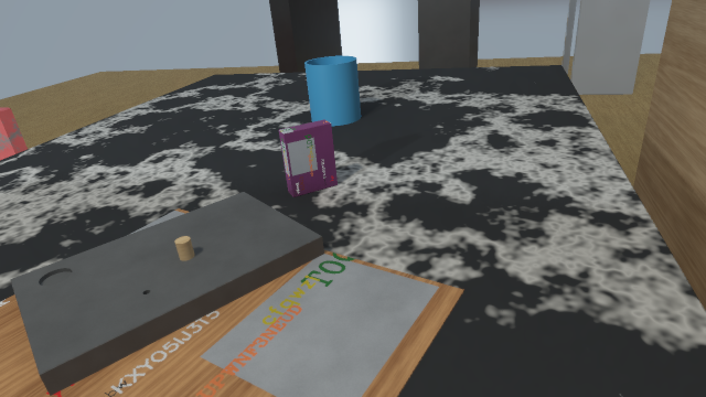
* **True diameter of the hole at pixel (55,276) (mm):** 21
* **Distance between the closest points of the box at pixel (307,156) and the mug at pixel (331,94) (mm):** 192
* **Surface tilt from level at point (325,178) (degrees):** 90
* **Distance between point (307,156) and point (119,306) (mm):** 211
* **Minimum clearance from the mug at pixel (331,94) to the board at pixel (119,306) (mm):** 249
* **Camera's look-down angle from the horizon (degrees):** 26
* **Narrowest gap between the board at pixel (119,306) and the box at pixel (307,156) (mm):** 41
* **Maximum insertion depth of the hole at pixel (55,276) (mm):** 3
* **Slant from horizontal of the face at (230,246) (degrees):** 0
